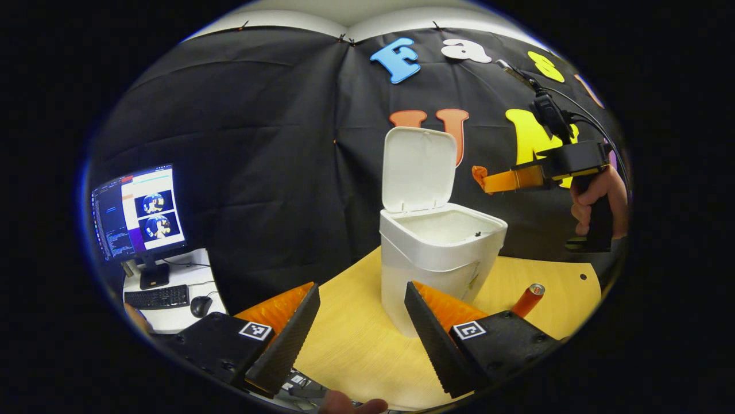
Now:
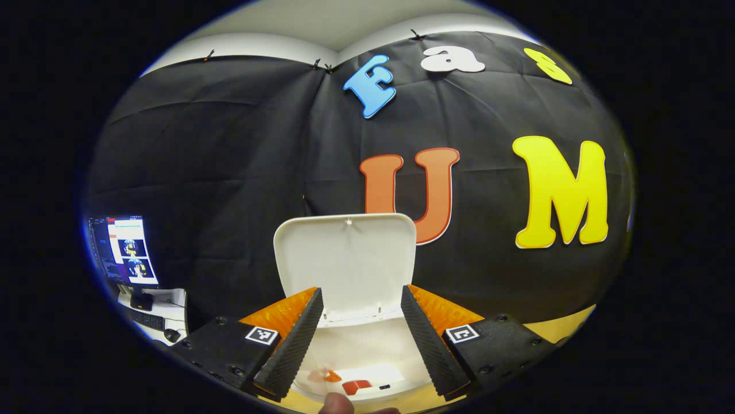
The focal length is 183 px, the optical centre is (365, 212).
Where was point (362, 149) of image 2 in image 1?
[390, 105]
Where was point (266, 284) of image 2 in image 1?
[296, 226]
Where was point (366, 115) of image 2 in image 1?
[394, 81]
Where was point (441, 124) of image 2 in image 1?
[455, 93]
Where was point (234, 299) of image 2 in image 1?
[263, 245]
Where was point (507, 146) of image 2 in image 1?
[502, 113]
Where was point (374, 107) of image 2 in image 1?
[401, 76]
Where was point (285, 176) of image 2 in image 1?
[319, 125]
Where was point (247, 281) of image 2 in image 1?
[279, 223]
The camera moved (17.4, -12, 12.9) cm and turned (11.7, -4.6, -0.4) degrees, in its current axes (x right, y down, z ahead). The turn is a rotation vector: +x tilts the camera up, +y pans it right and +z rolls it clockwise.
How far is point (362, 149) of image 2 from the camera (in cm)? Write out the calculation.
Match in image 1: (390, 105)
Lens distortion: too large to triangulate
Estimated depth ≈ 59.4 cm
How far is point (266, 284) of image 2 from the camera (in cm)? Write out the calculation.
Match in image 1: (296, 226)
Lens distortion: too large to triangulate
Estimated depth ≈ 62.4 cm
